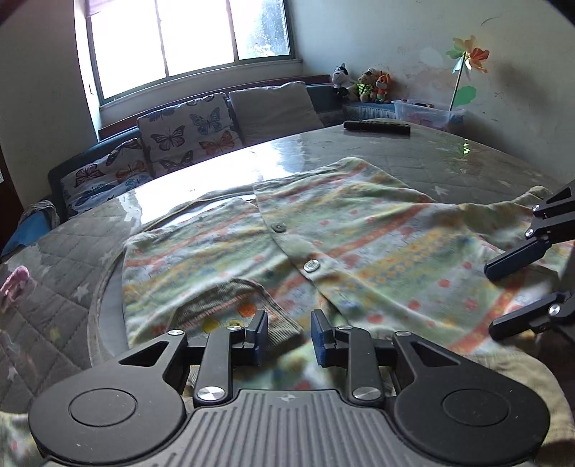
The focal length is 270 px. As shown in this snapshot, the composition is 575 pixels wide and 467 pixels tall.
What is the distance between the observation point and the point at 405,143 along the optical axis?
18.26 inches

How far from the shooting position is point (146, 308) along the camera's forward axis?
0.620 feet

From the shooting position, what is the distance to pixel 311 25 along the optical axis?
73.50 inches

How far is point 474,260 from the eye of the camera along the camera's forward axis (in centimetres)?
18.1

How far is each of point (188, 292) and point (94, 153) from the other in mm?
1693

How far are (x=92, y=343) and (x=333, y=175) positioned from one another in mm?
334

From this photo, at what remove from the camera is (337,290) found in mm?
176

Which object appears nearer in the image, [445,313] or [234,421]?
[234,421]

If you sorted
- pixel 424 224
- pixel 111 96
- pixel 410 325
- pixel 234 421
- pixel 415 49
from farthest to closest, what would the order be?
pixel 111 96
pixel 415 49
pixel 424 224
pixel 410 325
pixel 234 421

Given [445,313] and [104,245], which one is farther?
[104,245]

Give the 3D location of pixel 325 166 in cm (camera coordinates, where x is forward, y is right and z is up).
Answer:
(38.9, 5.3, 13.1)

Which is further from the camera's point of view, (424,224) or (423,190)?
(423,190)

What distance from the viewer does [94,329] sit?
0.175 m

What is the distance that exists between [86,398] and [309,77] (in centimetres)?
262.7

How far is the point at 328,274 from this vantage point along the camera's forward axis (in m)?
0.191

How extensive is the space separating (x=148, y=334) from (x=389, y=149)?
0.462 meters

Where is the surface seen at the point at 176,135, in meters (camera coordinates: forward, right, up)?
(1.407, -0.694, 0.711)

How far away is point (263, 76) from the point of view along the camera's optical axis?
220.3 cm

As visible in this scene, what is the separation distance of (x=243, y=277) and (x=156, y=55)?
2.636m

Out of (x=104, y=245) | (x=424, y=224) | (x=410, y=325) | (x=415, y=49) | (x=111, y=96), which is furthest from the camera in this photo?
(x=111, y=96)

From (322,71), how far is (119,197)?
2432 mm

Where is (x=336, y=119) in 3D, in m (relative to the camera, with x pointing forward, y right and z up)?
(1.898, 0.364, 1.053)

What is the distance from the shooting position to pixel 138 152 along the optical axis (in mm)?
1354
